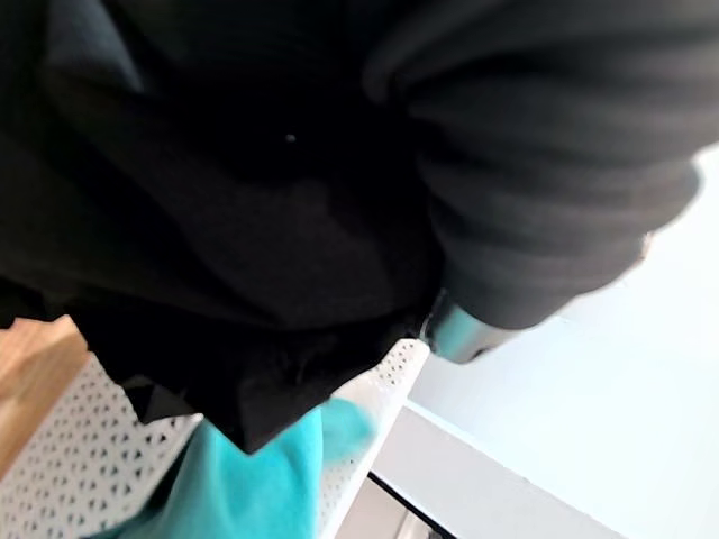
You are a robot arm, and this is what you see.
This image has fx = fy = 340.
Query: I want the depth gap: how far behind the surface at column 247, row 19 is the surface at column 374, row 305 (m)?
Result: 0.022 m
Query: Depth reading at the surface at column 234, row 48 (m)?
Result: 0.066 m
Query: Find the depth of the surface at column 582, row 252. In m, please.
Result: 0.072 m
Query: Between the surface at column 374, row 305 and the surface at column 247, row 19, what's the distance (m)?
Result: 0.062 m
Query: Measure the surface at column 582, row 252 to the surface at column 100, row 20, straight line. In m, please.
Result: 0.103 m
Query: depth of the surface at column 557, row 245
In m, please.
Result: 0.069 m
